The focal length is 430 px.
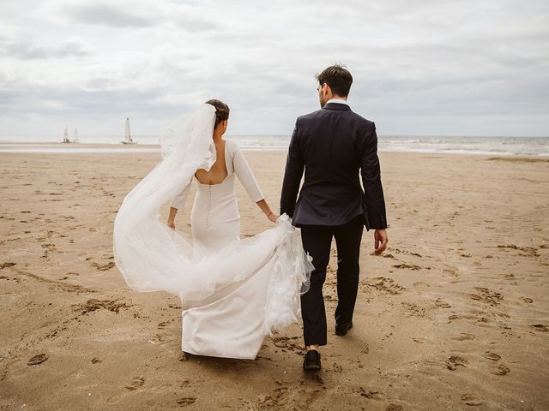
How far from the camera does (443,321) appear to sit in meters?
4.40

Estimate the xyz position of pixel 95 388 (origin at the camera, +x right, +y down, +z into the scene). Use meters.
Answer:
(-1.32, 1.35, 3.14)

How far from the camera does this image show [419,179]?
1589cm

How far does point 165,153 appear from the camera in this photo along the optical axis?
3.83 metres

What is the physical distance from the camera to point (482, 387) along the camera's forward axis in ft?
10.7

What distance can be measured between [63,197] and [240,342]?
8.61 m

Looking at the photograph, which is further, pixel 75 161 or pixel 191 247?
pixel 75 161

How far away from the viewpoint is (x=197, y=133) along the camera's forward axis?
366 centimetres

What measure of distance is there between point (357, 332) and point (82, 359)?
2497 millimetres

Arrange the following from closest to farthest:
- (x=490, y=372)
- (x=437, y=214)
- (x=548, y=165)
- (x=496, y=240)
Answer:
(x=490, y=372) → (x=496, y=240) → (x=437, y=214) → (x=548, y=165)

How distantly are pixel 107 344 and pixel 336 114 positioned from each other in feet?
9.23

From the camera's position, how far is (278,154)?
1262 inches

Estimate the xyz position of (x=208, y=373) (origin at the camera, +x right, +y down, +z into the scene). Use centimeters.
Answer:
(-53, 133, 336)

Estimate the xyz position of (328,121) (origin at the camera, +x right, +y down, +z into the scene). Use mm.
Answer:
(423, -667, 3354)

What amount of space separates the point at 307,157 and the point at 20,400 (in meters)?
2.74

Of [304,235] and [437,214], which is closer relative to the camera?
[304,235]

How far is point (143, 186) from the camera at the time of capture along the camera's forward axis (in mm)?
3648

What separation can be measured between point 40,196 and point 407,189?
33.7 feet

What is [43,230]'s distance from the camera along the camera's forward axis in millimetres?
7188

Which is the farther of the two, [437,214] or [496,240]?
[437,214]

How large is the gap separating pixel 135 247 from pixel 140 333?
3.25 ft

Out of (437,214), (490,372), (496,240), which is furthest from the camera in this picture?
(437,214)

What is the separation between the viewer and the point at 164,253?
11.9 feet
